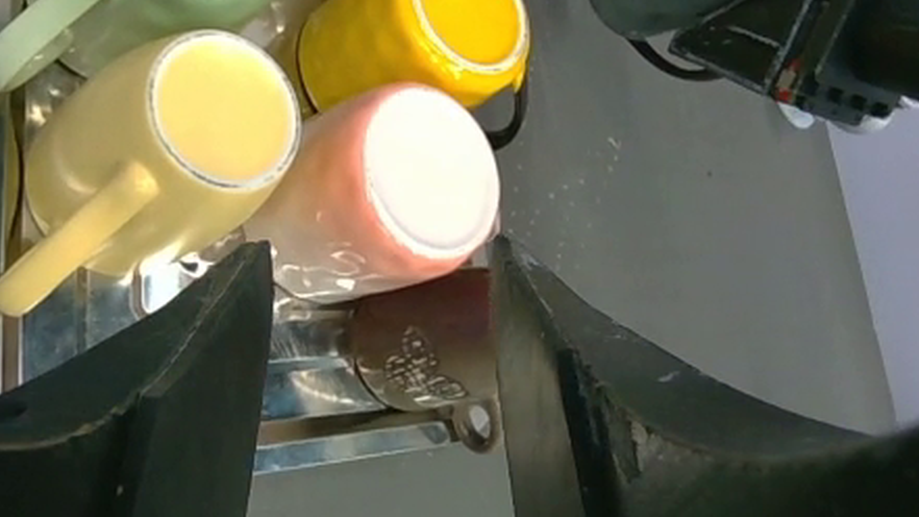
Prompt: In OpenGL-style texture coordinates with v = 0 at the bottom of the image, which has the smaller v, the yellow mug at 434,17 or the pink mug at 384,205?
Response: The pink mug.

Prompt: Sorting by position in the frame with the highest in the image listed first, which of the yellow mug at 434,17 or the pink mug at 384,205 comes first?
Response: The yellow mug.

